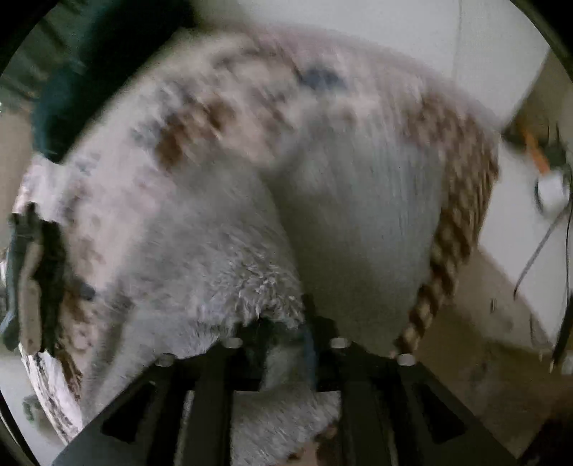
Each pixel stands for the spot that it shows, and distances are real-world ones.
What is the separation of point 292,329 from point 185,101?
0.561 feet

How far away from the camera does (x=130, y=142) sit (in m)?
0.130

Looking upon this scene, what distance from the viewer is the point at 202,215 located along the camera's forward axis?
115 mm

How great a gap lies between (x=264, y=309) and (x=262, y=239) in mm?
35

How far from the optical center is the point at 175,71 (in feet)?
0.450

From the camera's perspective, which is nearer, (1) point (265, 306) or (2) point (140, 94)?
(1) point (265, 306)

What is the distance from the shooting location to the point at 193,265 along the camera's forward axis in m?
0.111

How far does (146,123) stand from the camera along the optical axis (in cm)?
13.1

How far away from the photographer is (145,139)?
0.128 m

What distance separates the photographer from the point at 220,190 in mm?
118

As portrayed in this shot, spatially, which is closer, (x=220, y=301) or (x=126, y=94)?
(x=220, y=301)

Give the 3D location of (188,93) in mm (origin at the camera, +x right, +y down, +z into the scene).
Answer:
(-76, -117, 130)

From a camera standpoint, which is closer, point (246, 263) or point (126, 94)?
point (246, 263)

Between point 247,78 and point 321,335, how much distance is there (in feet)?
0.562

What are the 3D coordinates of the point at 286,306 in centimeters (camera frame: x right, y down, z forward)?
(0.1, 2.9, 9.9)

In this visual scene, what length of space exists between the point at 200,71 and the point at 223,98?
0.049 meters

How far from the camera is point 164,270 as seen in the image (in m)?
0.116
